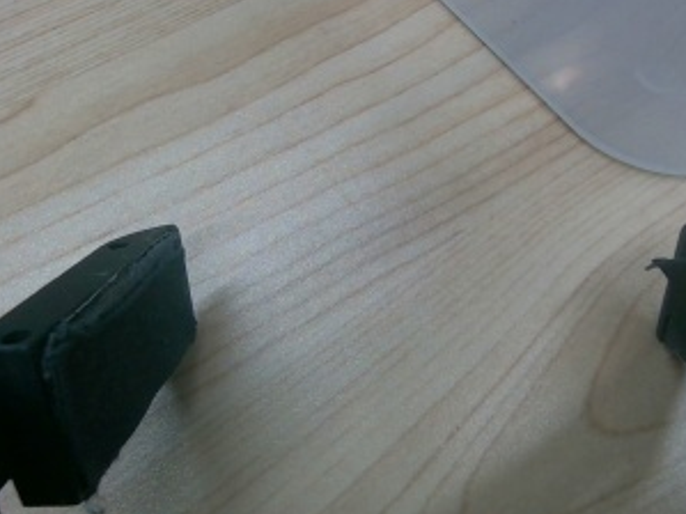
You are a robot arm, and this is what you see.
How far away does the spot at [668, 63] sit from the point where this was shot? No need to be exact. Roughly 12 cm.
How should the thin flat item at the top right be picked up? Gently, by its edge
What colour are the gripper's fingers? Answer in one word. Black
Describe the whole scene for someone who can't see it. Two dark gripper fingers, one at the left and one at the right edge, are held apart over a pale surface with wood grain. Part of a thin, flat, greyish sheet with a rounded corner shows at the top right. Nothing is held between the fingers.
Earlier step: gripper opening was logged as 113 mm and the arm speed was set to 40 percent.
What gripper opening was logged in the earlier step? 113 mm
